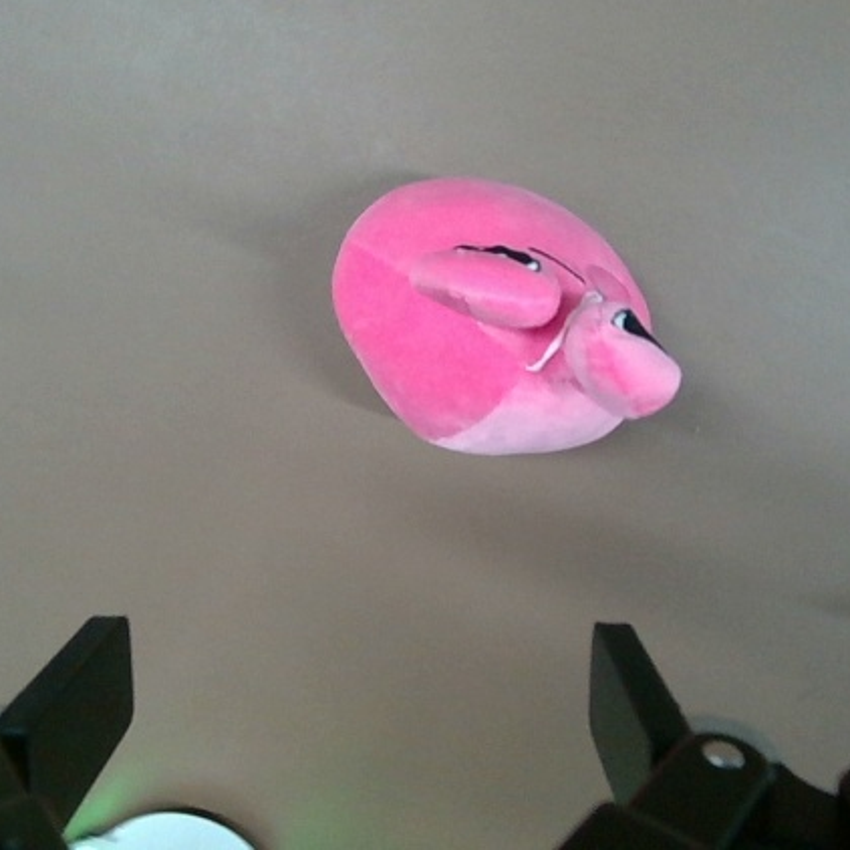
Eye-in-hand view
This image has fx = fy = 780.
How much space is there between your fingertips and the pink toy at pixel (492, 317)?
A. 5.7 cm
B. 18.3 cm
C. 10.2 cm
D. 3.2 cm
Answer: B
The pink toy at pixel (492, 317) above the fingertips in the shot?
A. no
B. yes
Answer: B
